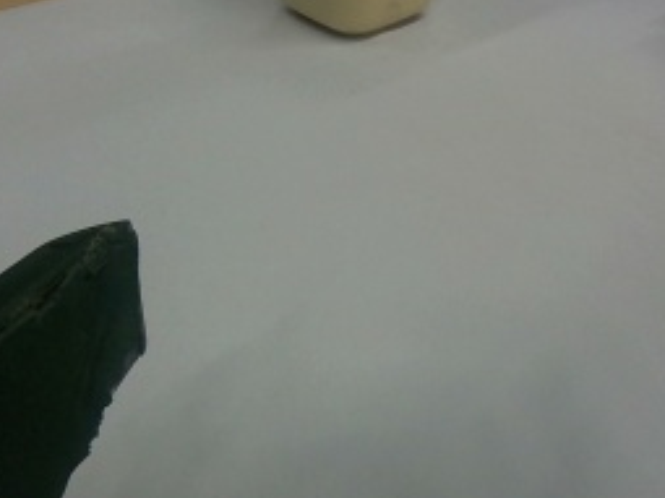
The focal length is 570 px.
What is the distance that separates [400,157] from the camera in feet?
0.849

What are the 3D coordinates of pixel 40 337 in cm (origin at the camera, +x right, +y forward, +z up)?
(-3.2, 6.5, -1.0)

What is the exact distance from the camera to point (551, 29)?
1.169 ft

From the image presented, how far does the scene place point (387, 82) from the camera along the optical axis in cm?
30.8

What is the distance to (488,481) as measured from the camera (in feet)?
0.506

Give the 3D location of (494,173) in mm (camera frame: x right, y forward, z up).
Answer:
(73, 249, 34)

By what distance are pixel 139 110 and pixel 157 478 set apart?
0.193 meters

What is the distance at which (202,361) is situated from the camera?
0.604ft

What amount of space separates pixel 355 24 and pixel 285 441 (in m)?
0.257

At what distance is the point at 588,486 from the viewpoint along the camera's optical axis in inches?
5.99

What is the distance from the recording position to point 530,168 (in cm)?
25.2

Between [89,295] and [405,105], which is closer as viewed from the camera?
[89,295]

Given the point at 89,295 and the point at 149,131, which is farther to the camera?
the point at 149,131

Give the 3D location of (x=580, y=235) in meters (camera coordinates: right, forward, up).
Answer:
(0.099, 0.221, 0.005)

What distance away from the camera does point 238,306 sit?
199mm

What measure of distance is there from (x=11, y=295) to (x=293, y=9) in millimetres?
334

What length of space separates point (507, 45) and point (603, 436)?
256 mm

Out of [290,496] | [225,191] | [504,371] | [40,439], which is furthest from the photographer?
[225,191]

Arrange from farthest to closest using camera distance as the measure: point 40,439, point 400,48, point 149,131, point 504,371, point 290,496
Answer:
point 400,48 → point 149,131 → point 504,371 → point 290,496 → point 40,439

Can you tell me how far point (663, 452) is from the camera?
158 mm

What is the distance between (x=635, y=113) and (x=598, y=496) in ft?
0.694

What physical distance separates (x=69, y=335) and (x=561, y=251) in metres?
0.188

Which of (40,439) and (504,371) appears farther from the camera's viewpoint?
(504,371)
